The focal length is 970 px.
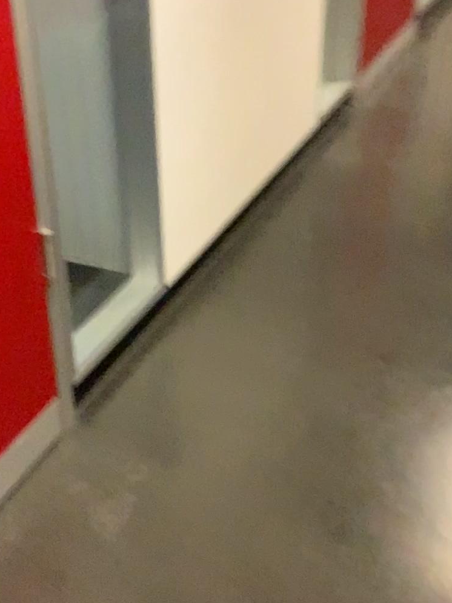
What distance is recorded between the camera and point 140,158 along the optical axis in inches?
93.2

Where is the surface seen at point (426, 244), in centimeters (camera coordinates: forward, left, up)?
(286, -58, 17)

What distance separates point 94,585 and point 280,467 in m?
0.48

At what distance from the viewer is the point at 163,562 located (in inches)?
70.6

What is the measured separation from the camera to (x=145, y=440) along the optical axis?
6.89 feet

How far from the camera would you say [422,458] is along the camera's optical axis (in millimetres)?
2035

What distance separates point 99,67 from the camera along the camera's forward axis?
91.1 inches

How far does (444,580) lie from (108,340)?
3.11ft

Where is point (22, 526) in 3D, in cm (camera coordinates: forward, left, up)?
(187, 39, -43)

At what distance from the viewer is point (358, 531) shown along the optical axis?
186 cm

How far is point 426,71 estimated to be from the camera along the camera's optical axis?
437 cm

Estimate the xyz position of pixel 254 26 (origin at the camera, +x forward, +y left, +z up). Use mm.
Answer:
(2704, -78, 769)

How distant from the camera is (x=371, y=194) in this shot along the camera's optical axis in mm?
3173

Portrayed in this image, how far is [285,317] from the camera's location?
8.30ft
